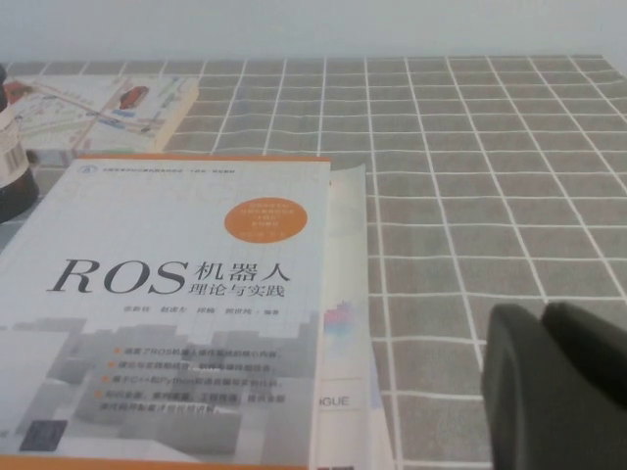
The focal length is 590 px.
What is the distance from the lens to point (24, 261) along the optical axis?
33.8 cm

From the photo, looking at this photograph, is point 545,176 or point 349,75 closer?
point 545,176

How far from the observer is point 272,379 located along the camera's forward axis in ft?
0.870

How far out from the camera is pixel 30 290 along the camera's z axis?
1.044 feet

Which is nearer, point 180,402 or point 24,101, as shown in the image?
point 180,402

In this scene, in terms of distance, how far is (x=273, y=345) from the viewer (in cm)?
28.3

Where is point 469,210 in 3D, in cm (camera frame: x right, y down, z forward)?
(12.4, -2.4, 44.9)

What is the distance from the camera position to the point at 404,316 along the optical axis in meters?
0.350

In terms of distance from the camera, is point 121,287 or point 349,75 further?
point 349,75

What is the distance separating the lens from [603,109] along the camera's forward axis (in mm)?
601

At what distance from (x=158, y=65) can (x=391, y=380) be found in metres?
0.554

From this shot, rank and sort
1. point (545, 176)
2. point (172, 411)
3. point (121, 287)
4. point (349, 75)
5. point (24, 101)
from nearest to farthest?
point (172, 411) < point (121, 287) < point (545, 176) < point (24, 101) < point (349, 75)

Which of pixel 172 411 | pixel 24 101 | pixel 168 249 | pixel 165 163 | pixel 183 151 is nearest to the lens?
pixel 172 411

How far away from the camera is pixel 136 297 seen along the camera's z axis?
313 millimetres

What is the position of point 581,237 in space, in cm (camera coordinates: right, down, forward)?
(19.3, -0.3, 41.8)

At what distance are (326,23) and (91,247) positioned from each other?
1.589ft

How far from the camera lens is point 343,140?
552 mm

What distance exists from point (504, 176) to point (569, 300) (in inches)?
6.26

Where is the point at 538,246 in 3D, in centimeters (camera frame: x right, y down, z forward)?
(16.0, 0.3, 41.0)

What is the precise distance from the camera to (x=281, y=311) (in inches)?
11.87

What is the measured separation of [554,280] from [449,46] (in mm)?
448

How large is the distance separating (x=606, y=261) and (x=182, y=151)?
0.353 m

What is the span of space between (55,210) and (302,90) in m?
0.350
